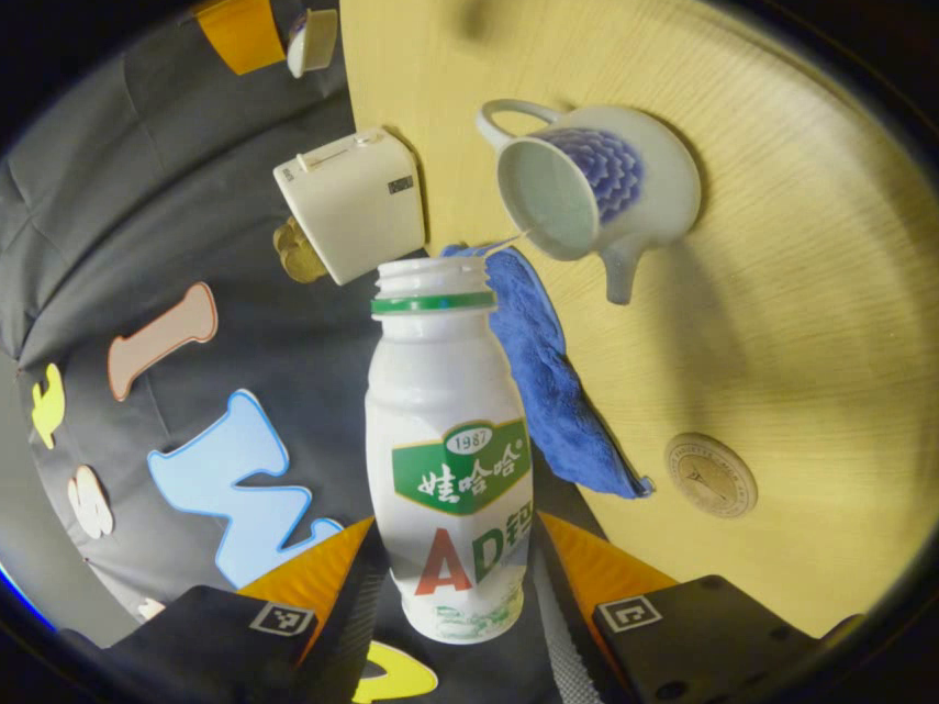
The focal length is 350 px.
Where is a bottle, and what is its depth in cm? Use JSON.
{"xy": [444, 411], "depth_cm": 8.6}
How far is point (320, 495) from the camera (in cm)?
44.9
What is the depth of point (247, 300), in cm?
49.1
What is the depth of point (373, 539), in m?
0.114
